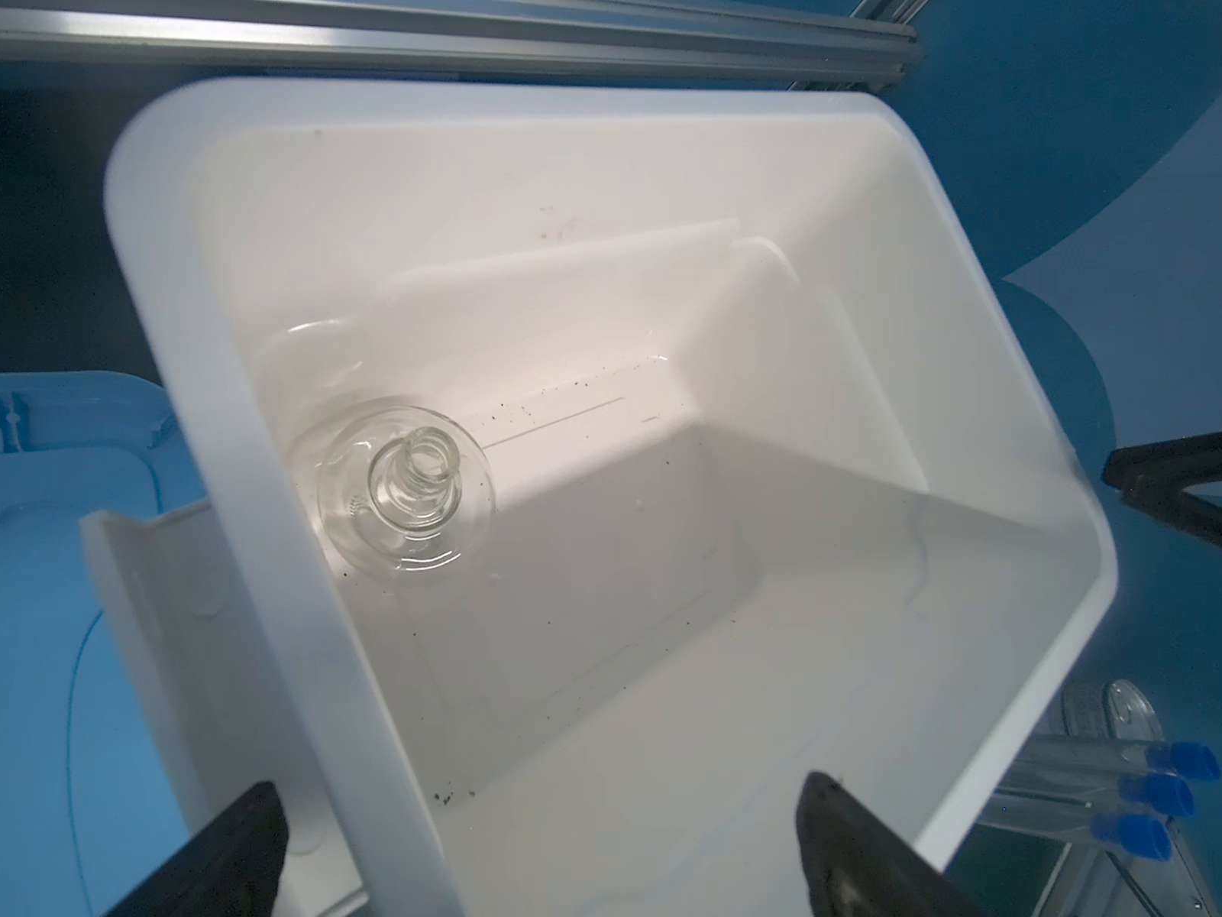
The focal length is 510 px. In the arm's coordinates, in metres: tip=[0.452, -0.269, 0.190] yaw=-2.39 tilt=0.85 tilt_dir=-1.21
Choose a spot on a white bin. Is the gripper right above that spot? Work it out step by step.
White bin: pixel (266, 556)
Where the gripper would land: (388, 726)
Offset right in the picture: about -0.049 m
Offset up in the picture: about 0.039 m
Picture right, in the arm's axes = (cos(yaw), sin(yaw)) = (cos(-2.39), sin(-2.39)) = (-0.731, -0.683)
Picture up, in the arm's axes = (-sin(yaw), cos(yaw)) = (0.683, -0.731)
Move = offset right * picture right + offset up * picture up = -0.049 * (-0.731, -0.683) + 0.039 * (0.683, -0.731) = (0.062, 0.005) m
Target = tip + move = (0.452, -0.269) + (0.062, 0.005) = (0.514, -0.264) m
Distance to move = sqrt(0.062^2 + 0.005^2) = 0.062 m
Lined up (within 0.02 m)? 0.062 >= 0.02, so no
